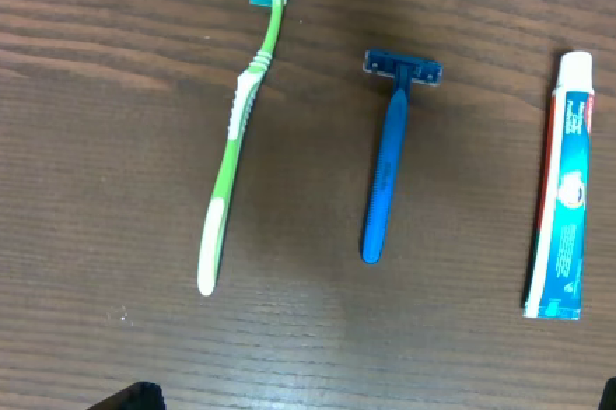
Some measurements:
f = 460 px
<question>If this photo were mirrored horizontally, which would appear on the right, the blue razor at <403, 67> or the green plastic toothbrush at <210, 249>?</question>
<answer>the green plastic toothbrush</answer>
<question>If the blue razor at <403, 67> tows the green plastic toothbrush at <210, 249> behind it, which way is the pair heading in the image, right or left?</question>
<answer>right</answer>
